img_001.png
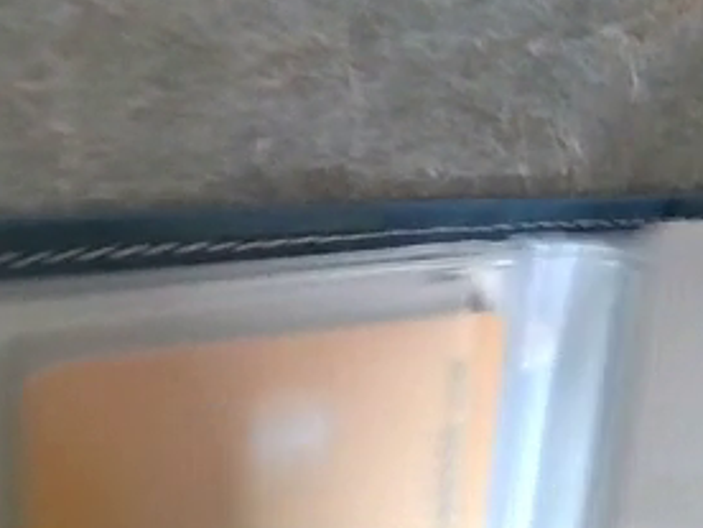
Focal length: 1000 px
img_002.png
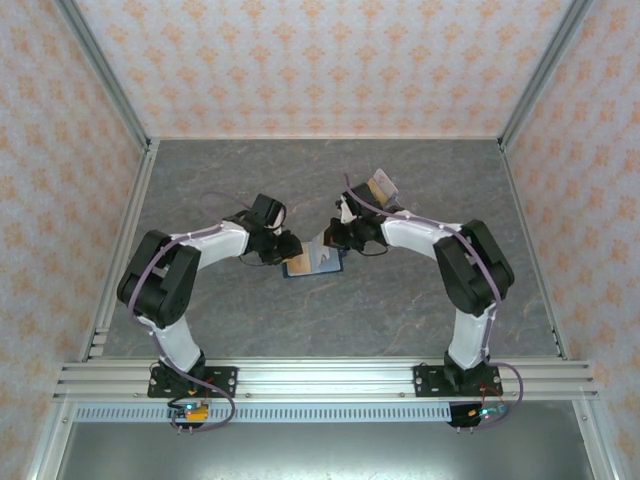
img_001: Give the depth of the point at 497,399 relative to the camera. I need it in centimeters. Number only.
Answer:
10.9
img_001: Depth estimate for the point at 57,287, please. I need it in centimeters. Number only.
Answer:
8.7
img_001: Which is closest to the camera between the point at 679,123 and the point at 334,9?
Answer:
point at 334,9
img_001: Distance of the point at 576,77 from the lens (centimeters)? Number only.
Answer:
11.9
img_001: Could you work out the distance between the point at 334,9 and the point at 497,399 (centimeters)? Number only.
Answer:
4.4
